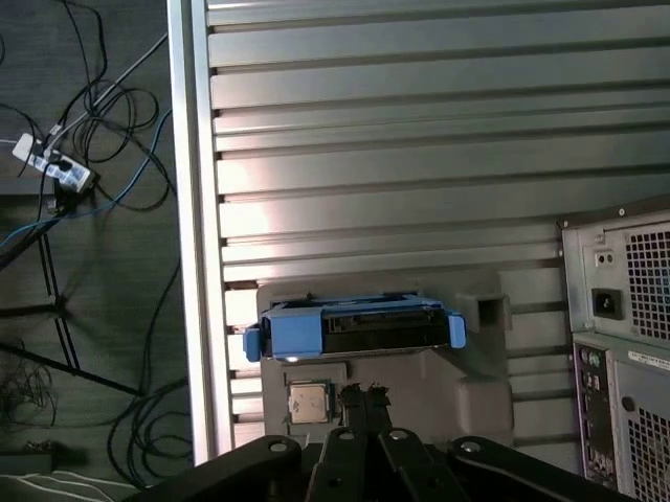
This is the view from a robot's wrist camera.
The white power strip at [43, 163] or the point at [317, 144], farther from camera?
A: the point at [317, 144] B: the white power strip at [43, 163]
B
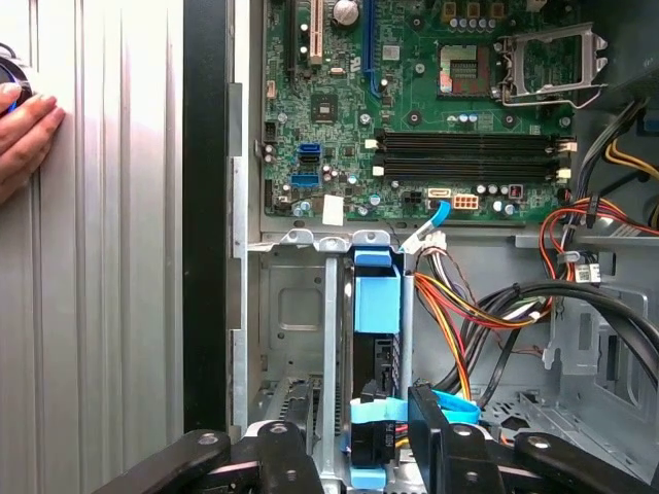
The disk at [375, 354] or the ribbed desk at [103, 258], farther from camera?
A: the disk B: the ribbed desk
B
